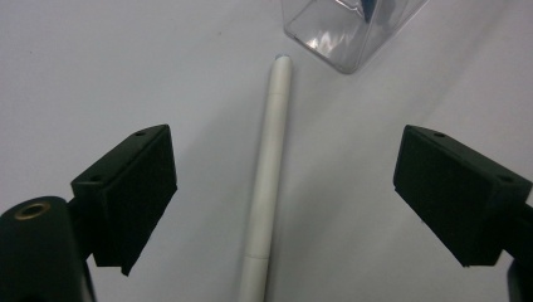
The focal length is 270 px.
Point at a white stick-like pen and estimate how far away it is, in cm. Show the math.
Pixel: (267, 174)
Opposite edges: (257, 177), (278, 180)
Size in pixels = sqrt((278 - 257)**2 + (180 - 177)**2) = 21 px
Physical size ~ 1.2 cm
Depth = focal length * physical size / size in pixels = 270 * 1.2 / 21 = 15.4 cm
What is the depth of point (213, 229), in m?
0.158
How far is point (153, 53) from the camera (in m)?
0.200
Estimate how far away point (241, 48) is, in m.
0.190
